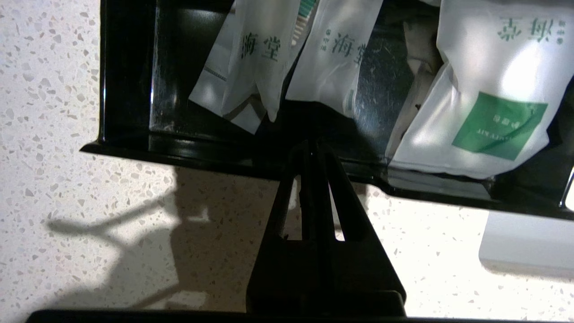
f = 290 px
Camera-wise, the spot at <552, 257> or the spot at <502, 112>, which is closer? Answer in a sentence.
Of the spot at <552, 257> and the spot at <502, 112>, the lower depth value goes to the spot at <502, 112>.
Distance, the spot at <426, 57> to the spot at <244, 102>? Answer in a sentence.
The straight-line distance between the spot at <426, 57> and the spot at <244, 102> is 10.2 cm.
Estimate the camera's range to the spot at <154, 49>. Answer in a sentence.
From the viewpoint of this photo, the spot at <154, 49> is 15.4 cm away.
